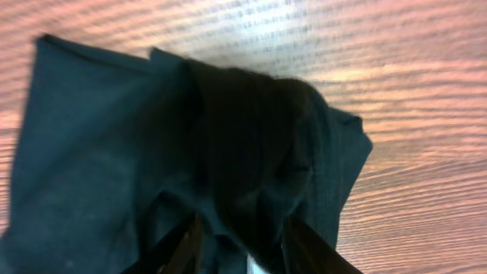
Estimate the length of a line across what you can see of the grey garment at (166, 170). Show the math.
Actual size ≈ 23.4 cm
Endpoints: (16, 152), (349, 193)
Size in pixels = √((349 − 16)² + (193 − 152)²) = 336 px
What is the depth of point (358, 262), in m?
0.197
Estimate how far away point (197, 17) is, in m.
0.154
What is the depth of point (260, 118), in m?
0.138
